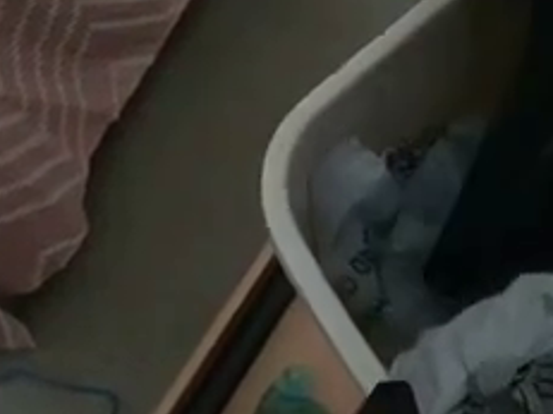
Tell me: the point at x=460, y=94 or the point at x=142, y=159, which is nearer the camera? point at x=460, y=94
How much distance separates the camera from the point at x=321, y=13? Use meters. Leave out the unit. 1.45
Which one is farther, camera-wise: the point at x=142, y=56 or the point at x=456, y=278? point at x=142, y=56
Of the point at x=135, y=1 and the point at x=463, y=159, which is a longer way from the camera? point at x=135, y=1
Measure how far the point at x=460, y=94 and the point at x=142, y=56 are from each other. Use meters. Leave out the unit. 1.20
